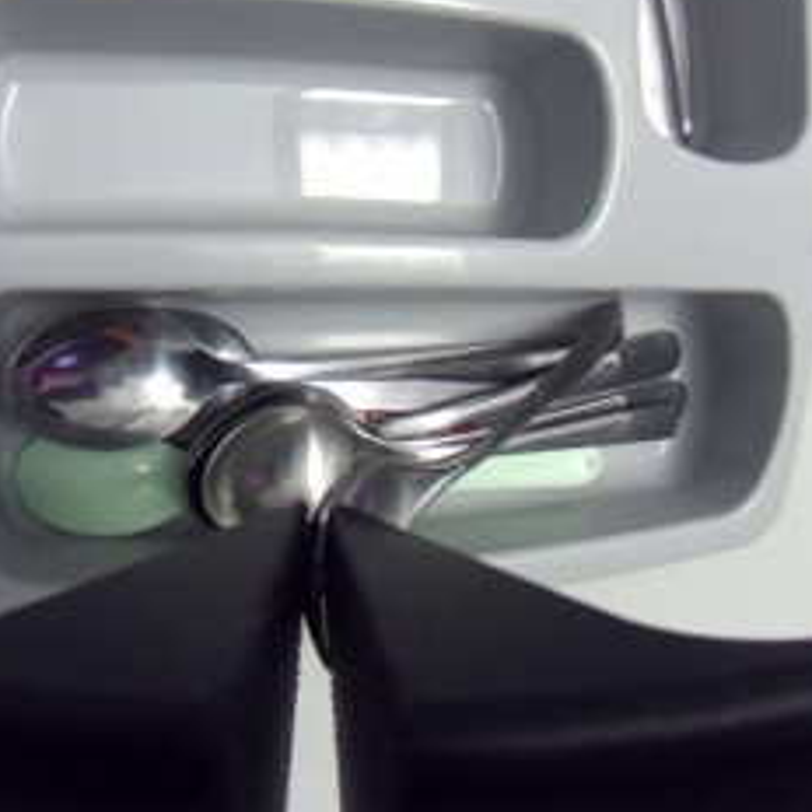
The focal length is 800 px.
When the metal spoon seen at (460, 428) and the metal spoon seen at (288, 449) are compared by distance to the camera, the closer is the metal spoon seen at (288, 449).
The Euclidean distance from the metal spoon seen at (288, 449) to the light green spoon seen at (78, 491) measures 45 mm.
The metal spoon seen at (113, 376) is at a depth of 145 mm.
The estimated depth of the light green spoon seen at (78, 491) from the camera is 156 mm.
